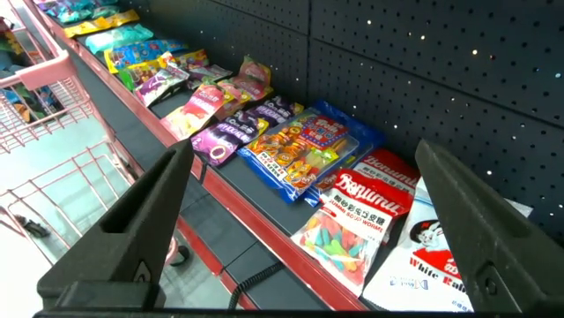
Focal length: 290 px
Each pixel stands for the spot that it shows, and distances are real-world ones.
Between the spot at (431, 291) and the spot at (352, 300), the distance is 102 millimetres.
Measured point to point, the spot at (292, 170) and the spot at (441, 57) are 292 millimetres apart.
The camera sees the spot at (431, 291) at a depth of 376 millimetres.
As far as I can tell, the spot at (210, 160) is 573 millimetres from the camera.
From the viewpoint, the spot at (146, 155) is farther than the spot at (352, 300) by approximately 770 millimetres.
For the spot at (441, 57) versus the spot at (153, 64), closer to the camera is the spot at (441, 57).
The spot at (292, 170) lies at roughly 518 millimetres from the camera.
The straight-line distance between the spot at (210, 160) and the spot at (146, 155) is 721 millimetres.
